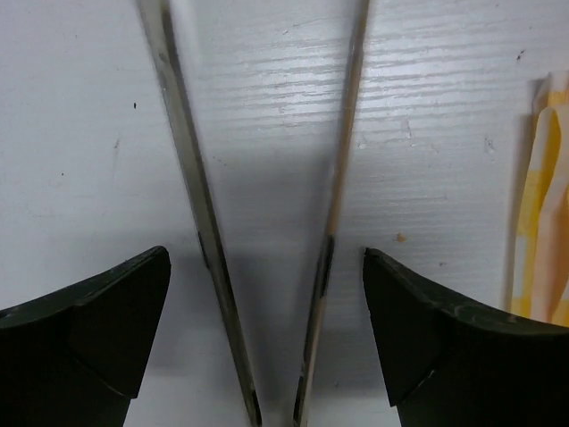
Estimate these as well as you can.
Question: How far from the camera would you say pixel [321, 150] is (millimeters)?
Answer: 144 mm.

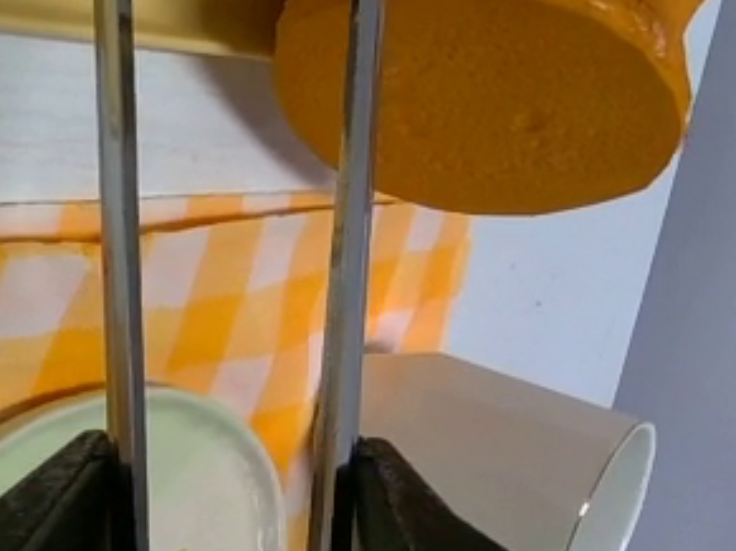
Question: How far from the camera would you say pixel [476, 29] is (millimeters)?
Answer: 235 mm.

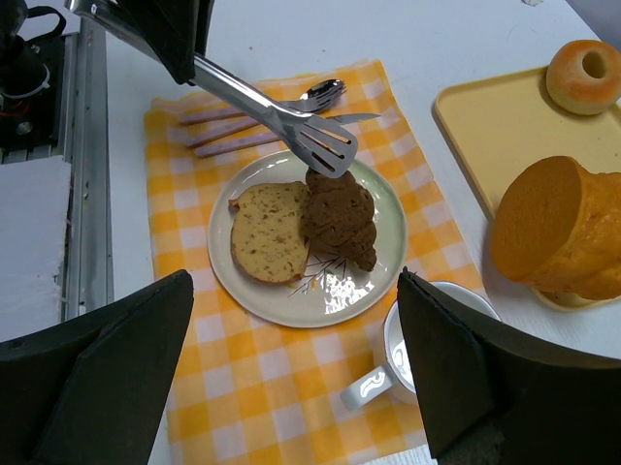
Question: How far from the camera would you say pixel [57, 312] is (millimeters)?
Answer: 377 mm.

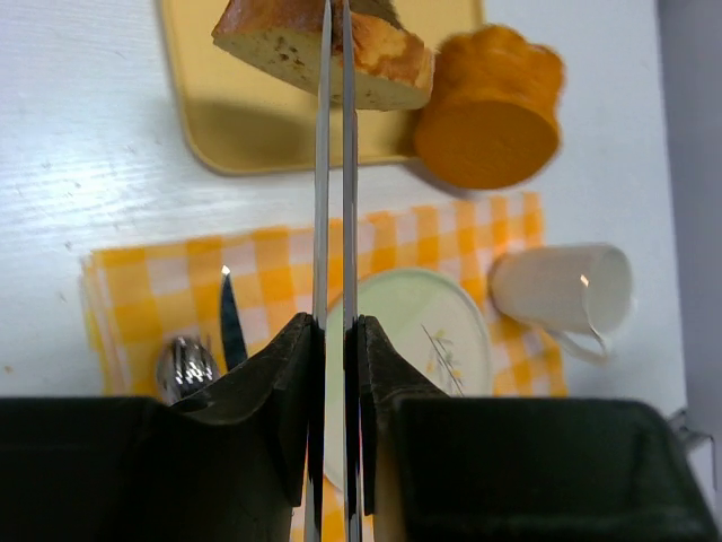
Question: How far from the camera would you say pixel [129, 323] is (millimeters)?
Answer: 289 mm.

